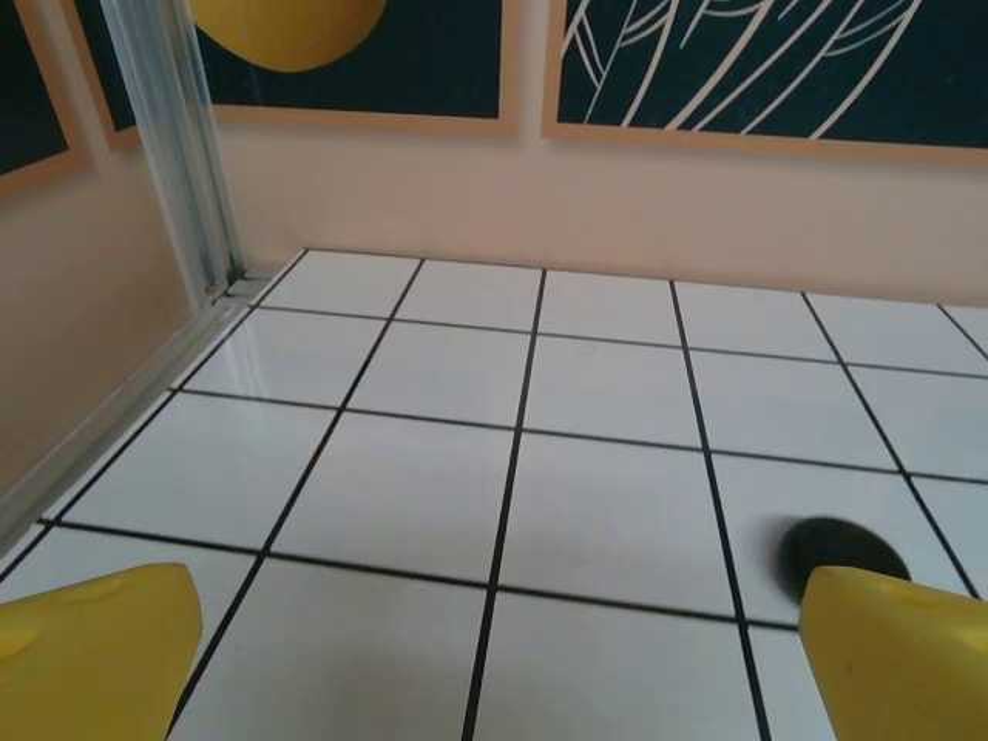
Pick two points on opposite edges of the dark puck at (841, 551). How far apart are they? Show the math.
Physical span: about 4.8 cm
Edges: (778, 564), (888, 543)
Span in the image = sqrt((888 - 778)^2 + (564 - 543)^2) = 112 px
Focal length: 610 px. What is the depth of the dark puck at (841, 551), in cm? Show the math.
Distance = focal length * physical span / span in the image = 610 * 4.8 / 112 = 26.1 cm
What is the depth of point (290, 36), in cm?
42.2
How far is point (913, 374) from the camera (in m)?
0.38
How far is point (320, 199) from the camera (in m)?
0.49
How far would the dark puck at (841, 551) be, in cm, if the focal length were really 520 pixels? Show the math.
Distance = focal length * physical span / span in the image = 520 * 4.8 / 112 = 22.3 cm
